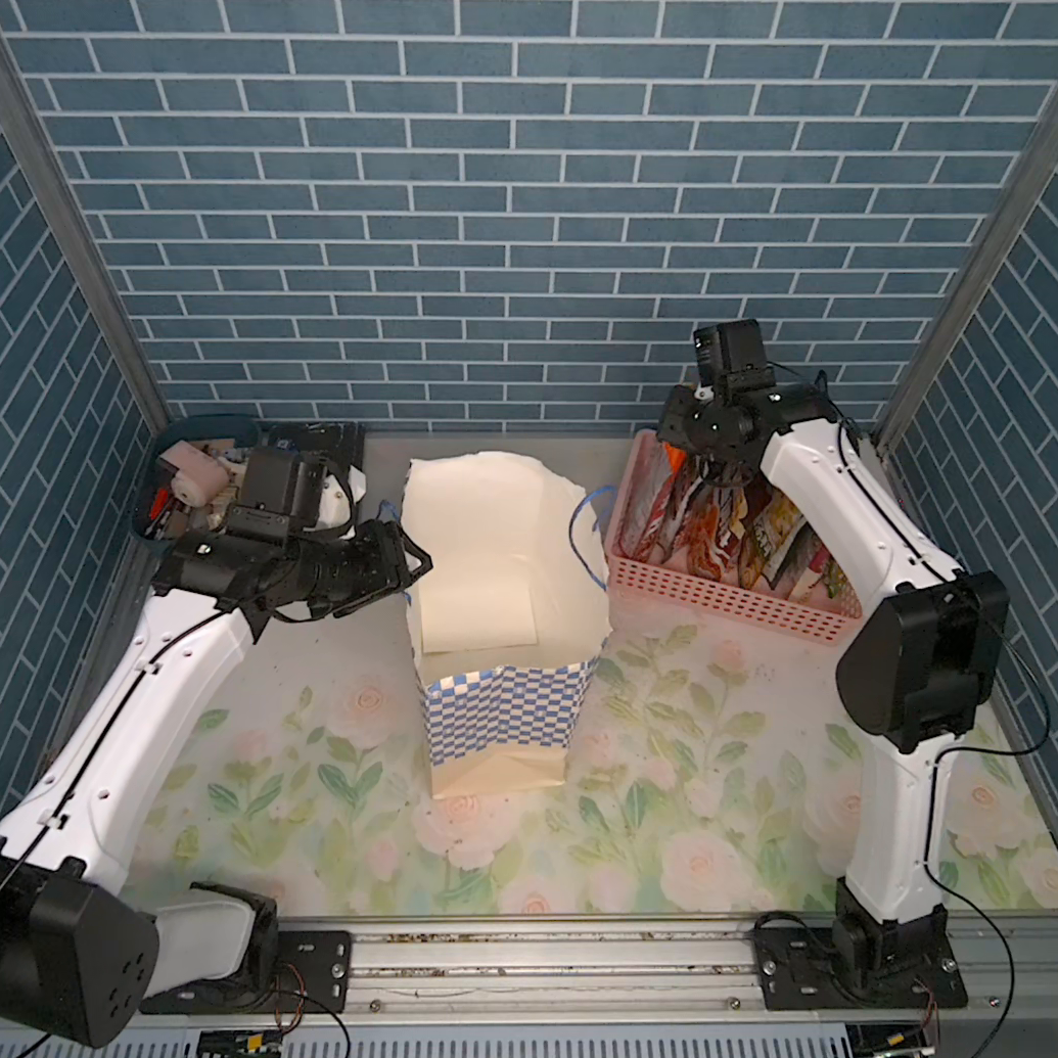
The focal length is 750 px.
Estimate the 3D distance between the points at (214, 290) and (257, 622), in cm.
68.9
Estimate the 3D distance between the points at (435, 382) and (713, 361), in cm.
55.2
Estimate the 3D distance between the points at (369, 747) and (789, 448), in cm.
59.0
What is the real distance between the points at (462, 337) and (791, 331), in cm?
49.5
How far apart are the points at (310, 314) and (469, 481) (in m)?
0.431
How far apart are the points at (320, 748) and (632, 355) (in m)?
0.712
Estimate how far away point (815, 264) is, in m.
1.039
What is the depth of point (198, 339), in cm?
113.0
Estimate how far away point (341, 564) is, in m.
0.657
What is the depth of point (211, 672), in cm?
50.3
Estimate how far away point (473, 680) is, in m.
0.668
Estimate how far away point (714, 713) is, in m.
0.941
